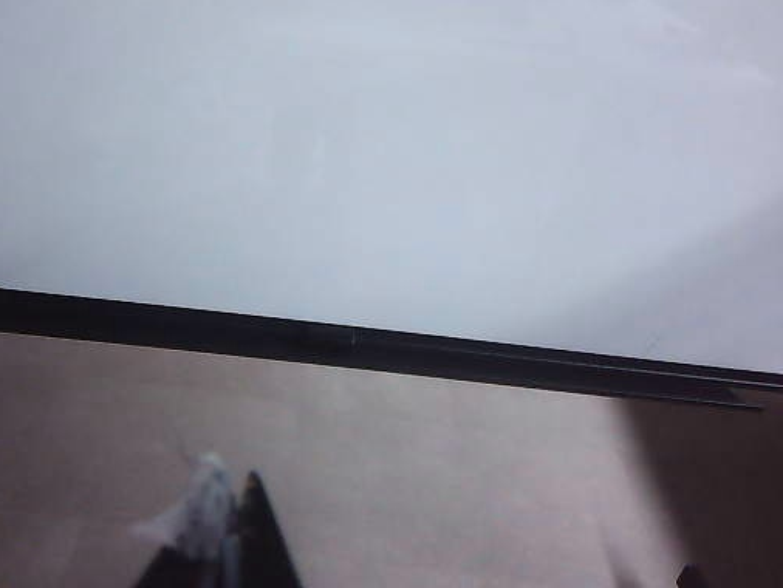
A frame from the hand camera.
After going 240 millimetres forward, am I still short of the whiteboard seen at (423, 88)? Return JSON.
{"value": true}
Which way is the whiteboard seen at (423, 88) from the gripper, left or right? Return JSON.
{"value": "right"}
